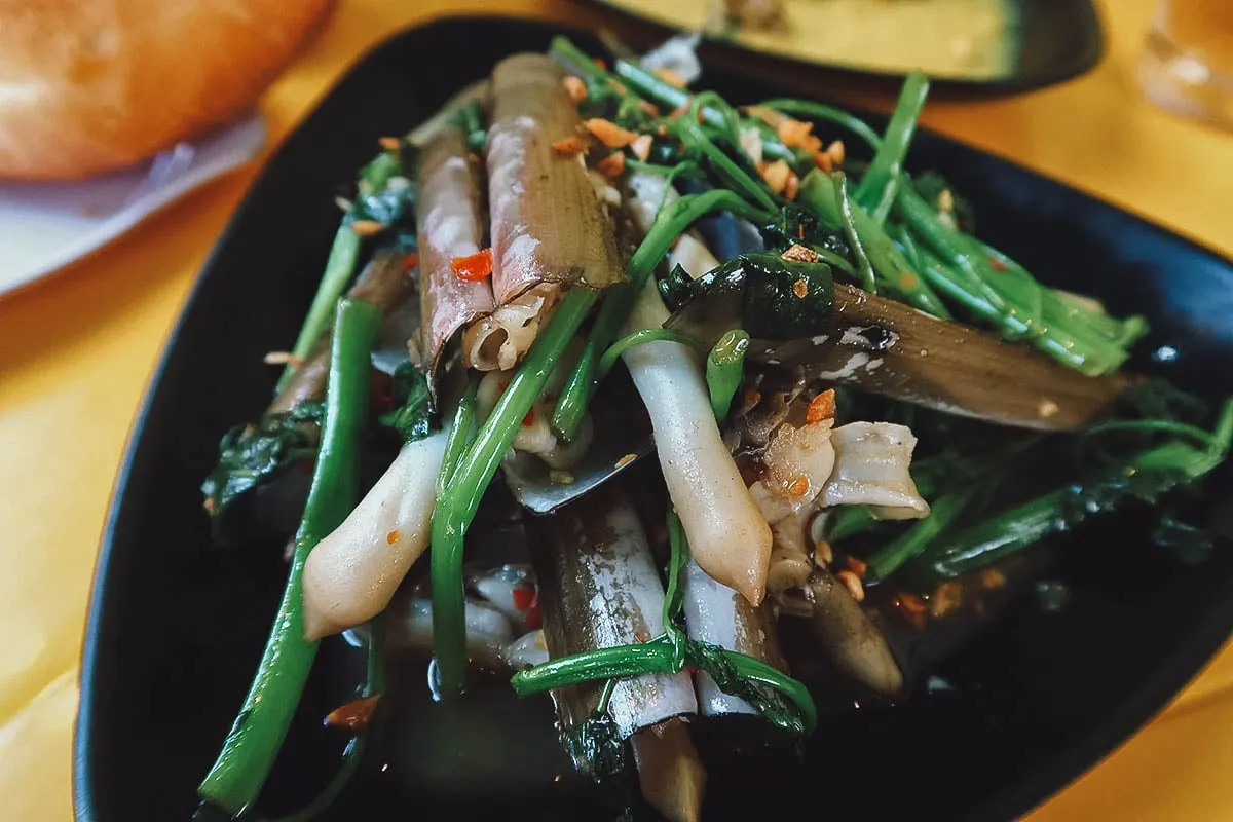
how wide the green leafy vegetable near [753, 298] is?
It measures about 0.6 inches.
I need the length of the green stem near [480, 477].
2.9 inches.
